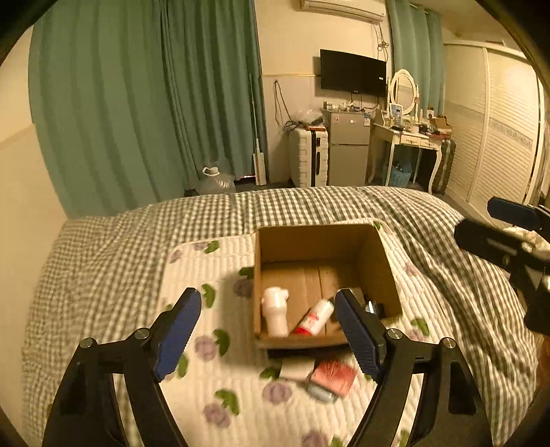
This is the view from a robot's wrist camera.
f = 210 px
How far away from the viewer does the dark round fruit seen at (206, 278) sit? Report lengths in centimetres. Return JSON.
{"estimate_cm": null}

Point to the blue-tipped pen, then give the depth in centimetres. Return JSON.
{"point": null, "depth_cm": null}

Say which is more distant from the camera: the grey-and-white checked bedspread seen at (102, 257) or pixel (216, 82). Return JSON.
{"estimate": "pixel (216, 82)"}

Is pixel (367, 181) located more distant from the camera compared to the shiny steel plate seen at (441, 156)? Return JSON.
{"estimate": null}

